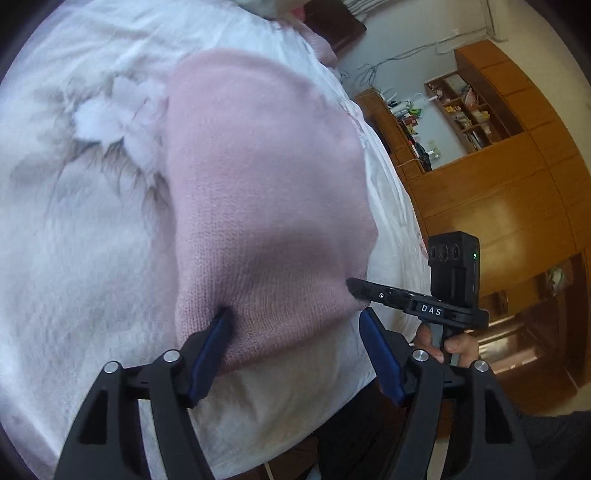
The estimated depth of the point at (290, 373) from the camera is 15.9 cm.
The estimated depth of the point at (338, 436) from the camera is 33.7 cm.
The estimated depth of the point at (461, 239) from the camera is 20.1 cm.
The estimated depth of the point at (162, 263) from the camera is 10.6 cm.
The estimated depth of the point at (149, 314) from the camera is 9.4 cm.
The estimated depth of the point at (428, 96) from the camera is 196.3 cm.
